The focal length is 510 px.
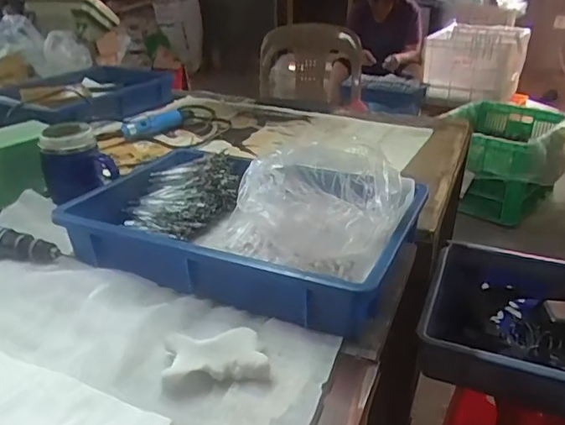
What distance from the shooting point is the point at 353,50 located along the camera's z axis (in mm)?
1952

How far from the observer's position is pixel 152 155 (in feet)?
3.32

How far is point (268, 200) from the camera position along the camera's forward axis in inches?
22.51

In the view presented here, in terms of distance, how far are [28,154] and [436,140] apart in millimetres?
790

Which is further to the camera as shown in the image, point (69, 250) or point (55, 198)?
point (55, 198)

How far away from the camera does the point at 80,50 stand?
1.41 m

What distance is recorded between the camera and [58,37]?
1384mm

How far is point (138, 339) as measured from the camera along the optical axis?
1.714 ft

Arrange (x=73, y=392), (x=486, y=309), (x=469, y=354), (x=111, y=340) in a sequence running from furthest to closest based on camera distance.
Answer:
1. (x=486, y=309)
2. (x=469, y=354)
3. (x=111, y=340)
4. (x=73, y=392)

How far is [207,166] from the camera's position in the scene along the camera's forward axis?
30.11 inches

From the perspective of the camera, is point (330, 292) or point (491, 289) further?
point (491, 289)

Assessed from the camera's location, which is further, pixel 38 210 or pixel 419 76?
pixel 419 76

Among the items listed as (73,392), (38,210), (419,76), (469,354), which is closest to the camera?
(73,392)

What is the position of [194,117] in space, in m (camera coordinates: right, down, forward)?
(-0.212, -0.228, 1.220)

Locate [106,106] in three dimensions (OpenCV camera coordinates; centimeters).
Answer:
(-40.3, -24.2, 116.1)

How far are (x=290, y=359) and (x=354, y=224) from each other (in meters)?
0.16

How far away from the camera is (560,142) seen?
2.15 m

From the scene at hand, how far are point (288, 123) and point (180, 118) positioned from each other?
10.00 inches

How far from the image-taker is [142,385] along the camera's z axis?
18.73 inches

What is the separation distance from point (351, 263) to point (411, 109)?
2.25m

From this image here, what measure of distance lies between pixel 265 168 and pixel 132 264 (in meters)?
0.20

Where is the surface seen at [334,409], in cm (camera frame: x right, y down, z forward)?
(4.7, 17.6, 45.4)

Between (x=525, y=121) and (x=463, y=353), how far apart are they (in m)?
2.07
